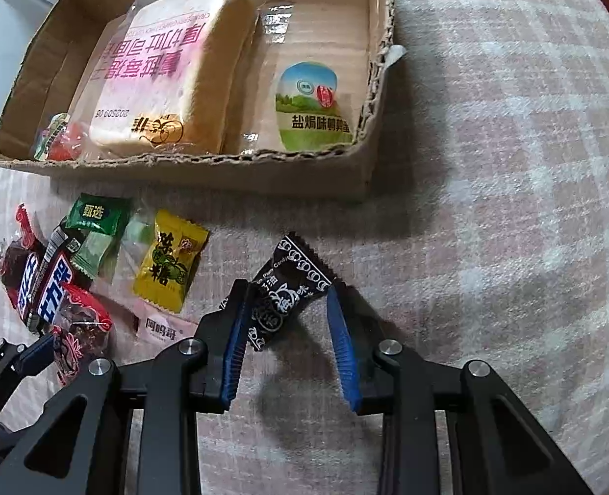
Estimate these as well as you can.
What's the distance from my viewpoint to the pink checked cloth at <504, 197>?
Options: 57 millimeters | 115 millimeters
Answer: 115 millimeters
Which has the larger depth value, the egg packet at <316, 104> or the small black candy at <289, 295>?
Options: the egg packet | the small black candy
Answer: the small black candy
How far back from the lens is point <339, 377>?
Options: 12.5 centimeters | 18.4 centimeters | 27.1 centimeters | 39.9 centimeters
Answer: 12.5 centimeters
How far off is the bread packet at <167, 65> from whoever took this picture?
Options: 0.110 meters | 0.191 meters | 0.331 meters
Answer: 0.110 meters
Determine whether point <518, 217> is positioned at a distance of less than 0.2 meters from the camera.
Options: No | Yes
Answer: Yes
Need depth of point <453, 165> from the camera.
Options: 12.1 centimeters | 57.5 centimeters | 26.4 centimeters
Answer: 12.1 centimeters
